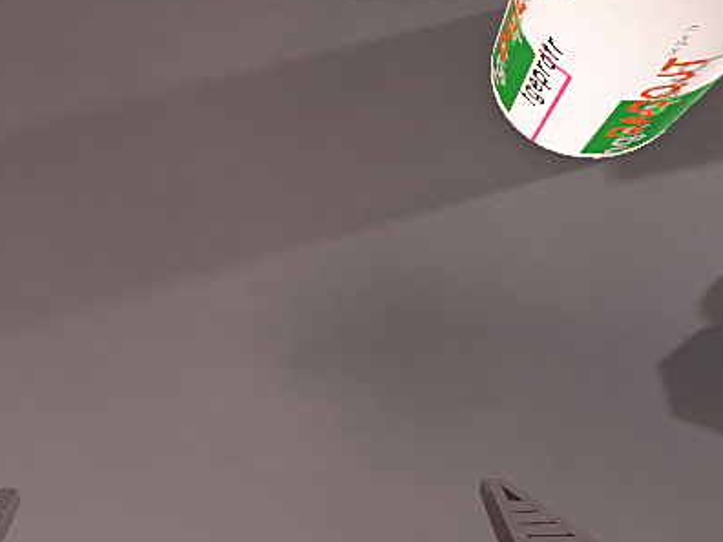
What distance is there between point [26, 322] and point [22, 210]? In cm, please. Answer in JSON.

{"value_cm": 4.9}

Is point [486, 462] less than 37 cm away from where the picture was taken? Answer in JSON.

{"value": true}

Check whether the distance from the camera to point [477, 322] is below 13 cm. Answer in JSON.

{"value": false}

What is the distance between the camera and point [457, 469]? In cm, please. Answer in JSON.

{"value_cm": 23.3}

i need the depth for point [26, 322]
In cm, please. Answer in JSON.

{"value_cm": 24.7}

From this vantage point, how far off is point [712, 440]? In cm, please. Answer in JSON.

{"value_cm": 23.5}

